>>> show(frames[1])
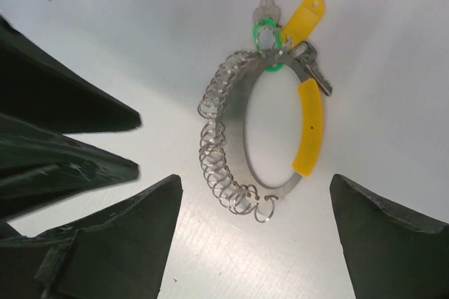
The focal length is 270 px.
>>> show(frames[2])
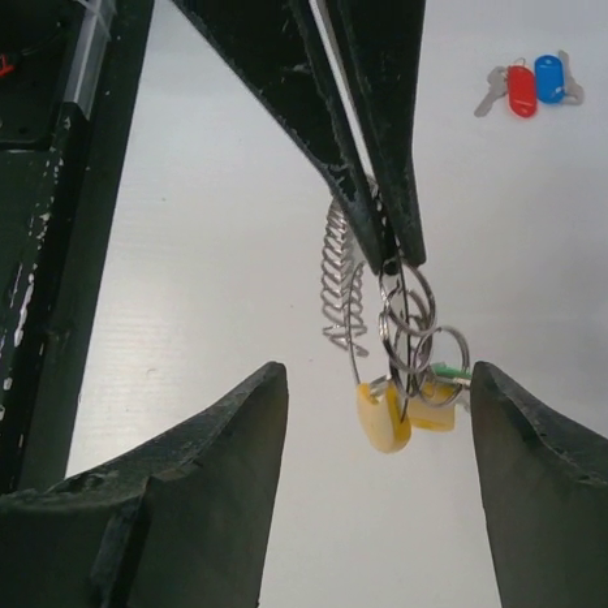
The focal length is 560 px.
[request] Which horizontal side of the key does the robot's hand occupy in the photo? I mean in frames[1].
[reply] left
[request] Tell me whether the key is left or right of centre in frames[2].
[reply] right
